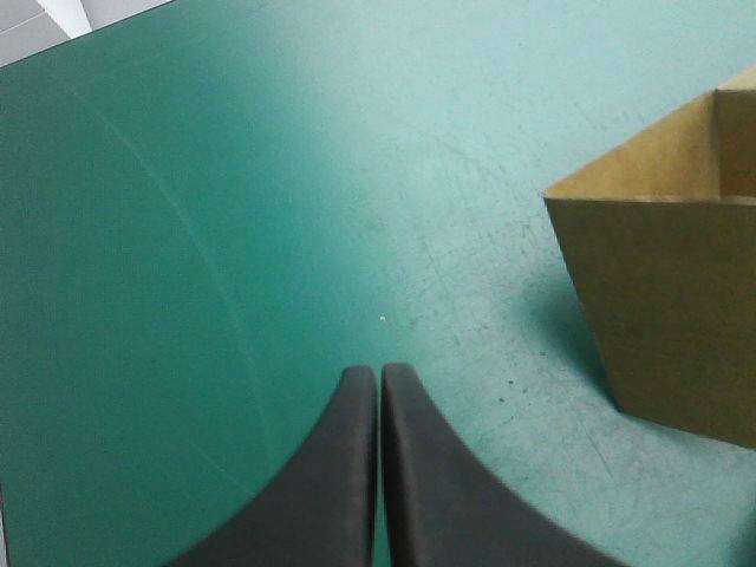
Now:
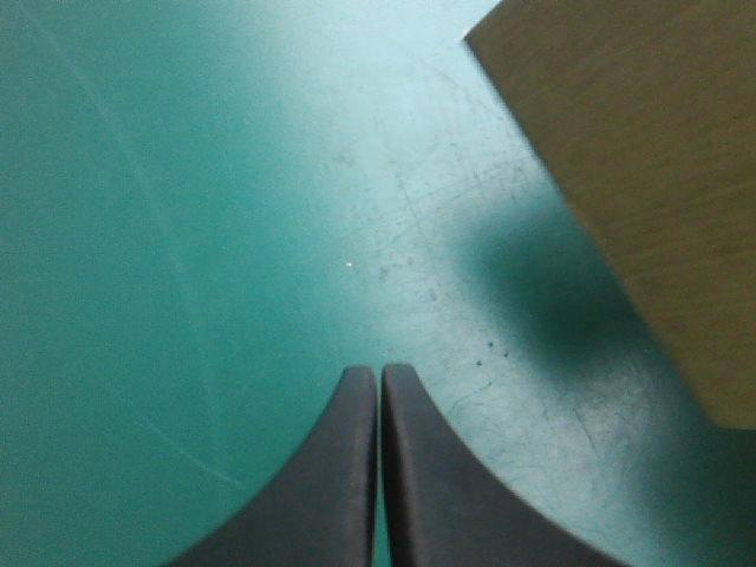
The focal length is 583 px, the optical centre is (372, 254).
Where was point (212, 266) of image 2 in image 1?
[265, 324]
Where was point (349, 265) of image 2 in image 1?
[382, 318]
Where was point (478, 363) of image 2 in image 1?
[501, 399]
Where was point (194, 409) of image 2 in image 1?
[255, 450]
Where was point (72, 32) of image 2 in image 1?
[144, 135]
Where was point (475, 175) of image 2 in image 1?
[488, 234]
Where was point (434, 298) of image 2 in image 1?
[458, 343]
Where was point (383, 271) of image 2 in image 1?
[412, 322]
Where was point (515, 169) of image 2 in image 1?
[523, 227]
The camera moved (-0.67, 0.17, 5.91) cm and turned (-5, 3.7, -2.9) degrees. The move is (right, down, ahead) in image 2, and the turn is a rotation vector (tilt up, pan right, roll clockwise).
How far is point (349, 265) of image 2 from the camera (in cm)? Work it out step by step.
Same point in image 1: (382, 318)
Lens distortion: small
With the camera's turn undone = (382, 318) rotated by (5, -3.7, 2.9) degrees = (342, 266)
Disparity in x = 342 - 349 = -7 px, too small to triangulate
Depth by eye ≈ 36.9 cm
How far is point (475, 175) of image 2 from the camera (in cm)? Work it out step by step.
Same point in image 1: (488, 234)
Lens distortion: small
With the camera's turn undone = (488, 234) rotated by (5, -3.7, 2.9) degrees = (452, 188)
Disparity in x = 452 - 475 = -23 px
Pixels from centre = 452 - 372 = 80 px
Depth = (focal length × move right - pixels from centre × move ahead) / disparity = (583 × (-0.67) - 80 × 5.91) / (-23) = (-390.61 - 472.8) / (-23) = -863.41 / (-23) = 37.5 cm
